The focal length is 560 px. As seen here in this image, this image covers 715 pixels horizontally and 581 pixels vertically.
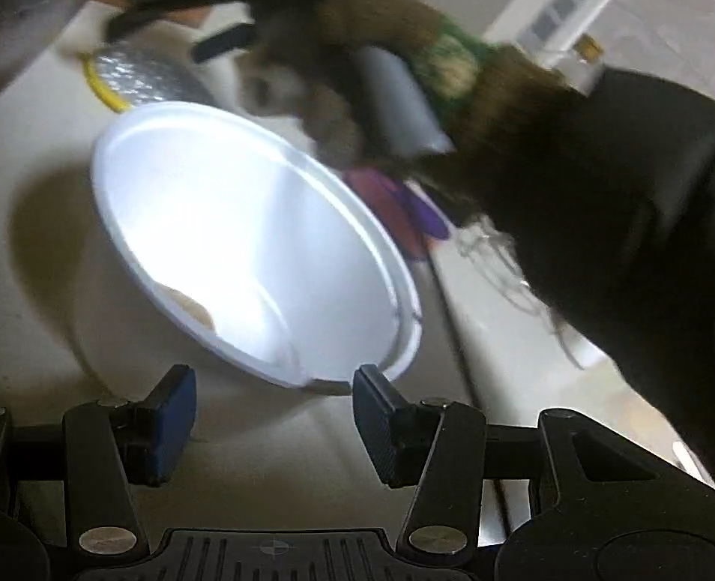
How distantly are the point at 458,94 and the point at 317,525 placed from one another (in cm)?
18.2

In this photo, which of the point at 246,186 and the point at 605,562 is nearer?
the point at 605,562

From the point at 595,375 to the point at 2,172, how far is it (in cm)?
66.6

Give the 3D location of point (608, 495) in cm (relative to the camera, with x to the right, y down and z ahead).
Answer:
(3.7, 3.0, 7.1)

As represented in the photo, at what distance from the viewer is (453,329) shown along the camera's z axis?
1.507ft

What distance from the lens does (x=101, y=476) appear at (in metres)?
0.073

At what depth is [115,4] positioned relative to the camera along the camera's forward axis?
1.378 ft

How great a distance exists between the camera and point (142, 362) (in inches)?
6.86

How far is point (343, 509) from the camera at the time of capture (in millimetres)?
246

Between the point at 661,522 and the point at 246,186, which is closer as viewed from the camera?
the point at 661,522

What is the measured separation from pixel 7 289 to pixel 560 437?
20.2cm

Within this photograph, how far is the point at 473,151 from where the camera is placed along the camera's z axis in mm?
191

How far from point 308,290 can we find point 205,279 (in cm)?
5.1

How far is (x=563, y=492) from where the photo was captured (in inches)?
2.87

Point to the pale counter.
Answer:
[31,168]

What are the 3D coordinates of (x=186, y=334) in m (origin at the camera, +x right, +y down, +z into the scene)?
(-0.048, 0.013, 0.154)

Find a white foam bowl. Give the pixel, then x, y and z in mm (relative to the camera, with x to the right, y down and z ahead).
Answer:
(255, 235), at (-49, -26, 266)

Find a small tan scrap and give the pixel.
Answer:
(195, 306)

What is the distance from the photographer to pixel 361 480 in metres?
0.266

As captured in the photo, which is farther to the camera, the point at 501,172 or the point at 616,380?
the point at 616,380

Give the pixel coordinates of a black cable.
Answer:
[453, 339]
